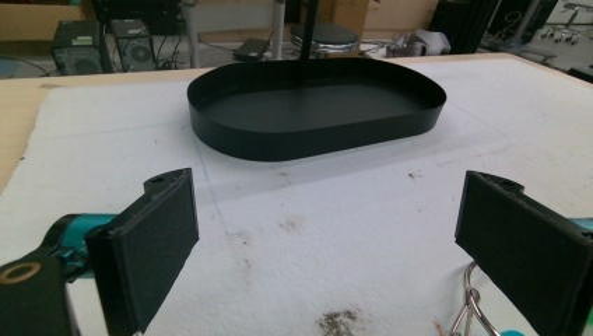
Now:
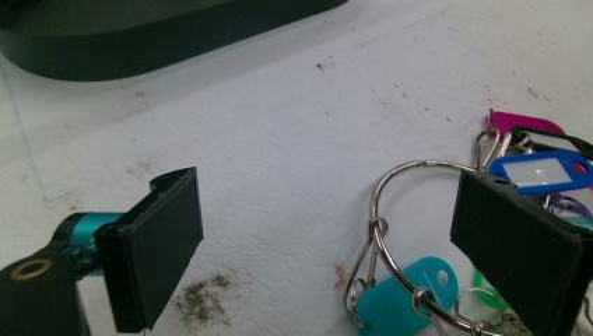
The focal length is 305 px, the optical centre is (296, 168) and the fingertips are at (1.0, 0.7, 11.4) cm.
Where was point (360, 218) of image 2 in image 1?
[452, 291]
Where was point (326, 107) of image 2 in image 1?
[418, 206]
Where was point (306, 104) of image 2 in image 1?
[403, 201]
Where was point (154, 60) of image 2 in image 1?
[295, 153]
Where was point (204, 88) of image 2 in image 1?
[328, 178]
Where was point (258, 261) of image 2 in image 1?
[376, 306]
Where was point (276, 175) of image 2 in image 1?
[384, 248]
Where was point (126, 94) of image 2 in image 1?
[274, 173]
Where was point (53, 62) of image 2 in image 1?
[227, 143]
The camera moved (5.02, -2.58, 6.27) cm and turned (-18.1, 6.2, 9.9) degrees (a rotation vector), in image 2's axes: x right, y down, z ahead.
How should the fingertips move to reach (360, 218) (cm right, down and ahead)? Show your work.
Match in image 1: (452, 291)
Lens distortion: small
Corrected for the turn = (452, 291) rotated by (18.1, -6.2, -9.9) degrees = (414, 163)
Shift in y = 163 − 218 = -55 px
Pixels from centre = 163 − 168 = -5 px
Depth = (focal length × move down − pixels from centre × move ahead) / shift = (305 × (-2.58) − (-5) × 6.27) / (-55) = (-786.9 − (-31.35)) / (-55) = -755.55 / (-55) = 13.7 cm
Right of the camera = (x − centre x) × depth / focal length = (360 − 296) × 13.7 / 305 = 2.9 cm
Down from the camera = (y − centre y) × depth / focal length = (218 − 168) × 13.7 / 305 = 2.2 cm
Offset = (right, down, depth) − fingertips = (2.9, 2.2, 13.7) − (1.0, 0.7, 11.4) = (1.9, 1.5, 2.3) cm
Would the fingertips close on that exact spot? no
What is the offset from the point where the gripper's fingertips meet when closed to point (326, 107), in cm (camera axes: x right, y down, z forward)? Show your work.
Match in image 1: (418, 206)
Lens distortion: small
Corrected for the turn = (418, 206) rotated by (18.1, -6.2, -9.9) degrees = (379, 91)
Shift in x = 379 − 326 = 53 px
Pixels from centre = 379 − 296 = 83 px
Depth = (focal length × move right − pixels from centre × move ahead) / shift = (305 × 5.02 − 83 × 6.27) / 53 = (1531.1 − 520.41) / 53 = 1010.69 / 53 = 19.1 cm
Right of the camera = (x − centre x) × depth / focal length = (326 − 296) × 19.1 / 305 = 1.9 cm
Down from the camera = (y − centre y) × depth / focal length = (107 − 168) × 19.1 / 305 = -3.8 cm
Offset = (right, down, depth) − fingertips = (1.9, -3.8, 19.1) − (1.0, 0.7, 11.4) = (0.9, -4.5, 7.7) cm
Would the fingertips close on that exact spot? no
